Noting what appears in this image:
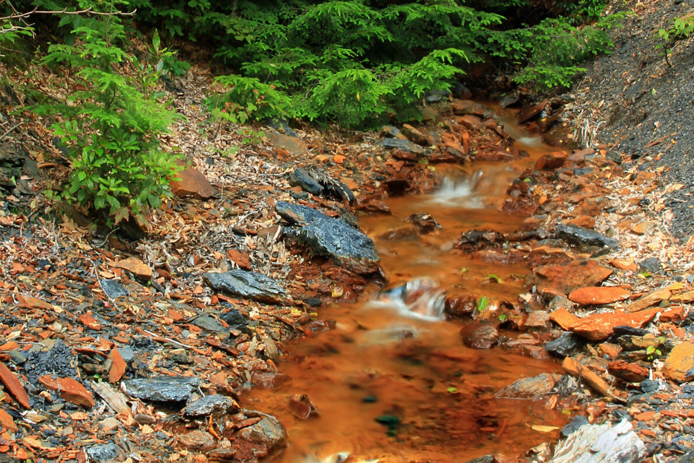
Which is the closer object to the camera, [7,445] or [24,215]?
[7,445]

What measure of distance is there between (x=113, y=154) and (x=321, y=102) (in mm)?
4133

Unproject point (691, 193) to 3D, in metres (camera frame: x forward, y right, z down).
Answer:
(6.79, 4.24, -0.46)

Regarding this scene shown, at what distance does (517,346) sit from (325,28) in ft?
20.2

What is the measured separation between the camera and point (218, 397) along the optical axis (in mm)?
4145

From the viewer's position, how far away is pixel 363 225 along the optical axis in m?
7.71

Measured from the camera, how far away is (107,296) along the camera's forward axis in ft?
15.5

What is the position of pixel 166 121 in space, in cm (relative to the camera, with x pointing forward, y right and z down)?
(503, -164, -100)

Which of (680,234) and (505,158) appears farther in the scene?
(505,158)

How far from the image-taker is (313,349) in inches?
211

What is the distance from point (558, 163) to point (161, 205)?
20.5ft

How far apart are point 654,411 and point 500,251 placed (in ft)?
11.4

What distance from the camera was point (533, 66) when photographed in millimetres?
11180

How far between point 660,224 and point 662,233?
0.71 ft

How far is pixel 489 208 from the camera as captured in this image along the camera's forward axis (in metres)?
8.82

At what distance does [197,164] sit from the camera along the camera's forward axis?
7.29 m

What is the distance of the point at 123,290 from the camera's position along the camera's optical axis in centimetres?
487

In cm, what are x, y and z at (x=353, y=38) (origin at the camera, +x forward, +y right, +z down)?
(919, 10, -322)

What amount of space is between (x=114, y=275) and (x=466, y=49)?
8.17 meters

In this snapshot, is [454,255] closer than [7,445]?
No

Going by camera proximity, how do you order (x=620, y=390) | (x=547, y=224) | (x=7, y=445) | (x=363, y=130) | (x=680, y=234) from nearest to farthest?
1. (x=7, y=445)
2. (x=620, y=390)
3. (x=680, y=234)
4. (x=547, y=224)
5. (x=363, y=130)

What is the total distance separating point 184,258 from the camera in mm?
5785

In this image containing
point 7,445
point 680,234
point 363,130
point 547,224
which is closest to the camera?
point 7,445
